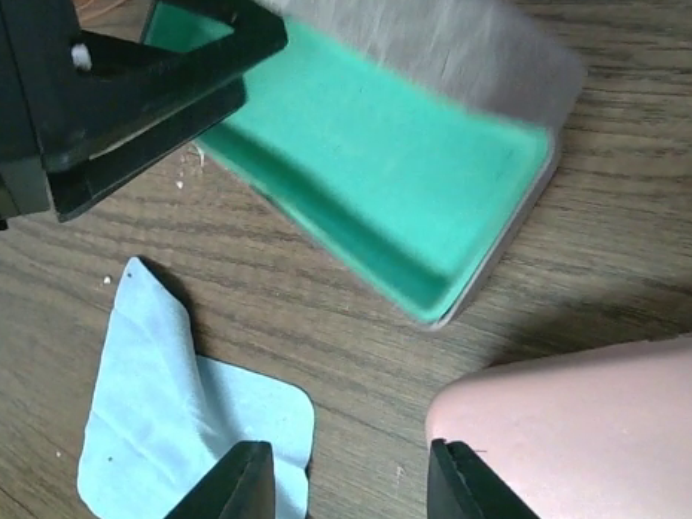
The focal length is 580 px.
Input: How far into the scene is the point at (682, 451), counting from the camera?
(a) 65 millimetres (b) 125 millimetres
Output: (b) 125 millimetres
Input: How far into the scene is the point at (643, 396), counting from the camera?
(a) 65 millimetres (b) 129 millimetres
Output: (b) 129 millimetres
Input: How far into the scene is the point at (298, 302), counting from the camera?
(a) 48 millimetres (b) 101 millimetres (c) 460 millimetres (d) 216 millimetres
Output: (d) 216 millimetres
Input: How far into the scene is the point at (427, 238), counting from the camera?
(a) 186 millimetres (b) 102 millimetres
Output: (a) 186 millimetres
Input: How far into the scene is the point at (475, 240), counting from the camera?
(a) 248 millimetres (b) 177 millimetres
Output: (b) 177 millimetres
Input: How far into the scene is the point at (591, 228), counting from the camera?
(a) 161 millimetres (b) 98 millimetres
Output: (a) 161 millimetres
